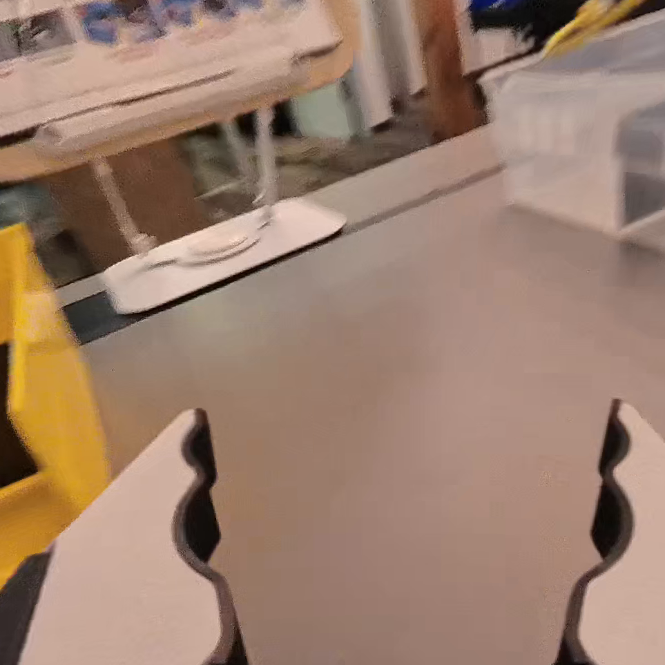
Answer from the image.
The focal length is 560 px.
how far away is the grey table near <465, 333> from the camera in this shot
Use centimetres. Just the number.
35.6
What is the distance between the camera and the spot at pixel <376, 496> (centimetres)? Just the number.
25.1
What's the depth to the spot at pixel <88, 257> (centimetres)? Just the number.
281.2
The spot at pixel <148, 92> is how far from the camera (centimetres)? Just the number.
47.9
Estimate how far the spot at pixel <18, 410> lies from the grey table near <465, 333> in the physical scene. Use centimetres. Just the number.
25.0
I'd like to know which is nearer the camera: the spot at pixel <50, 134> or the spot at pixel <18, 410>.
spot at pixel <18, 410>
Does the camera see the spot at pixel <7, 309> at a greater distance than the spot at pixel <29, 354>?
yes
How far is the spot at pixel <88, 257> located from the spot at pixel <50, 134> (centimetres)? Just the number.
251.3
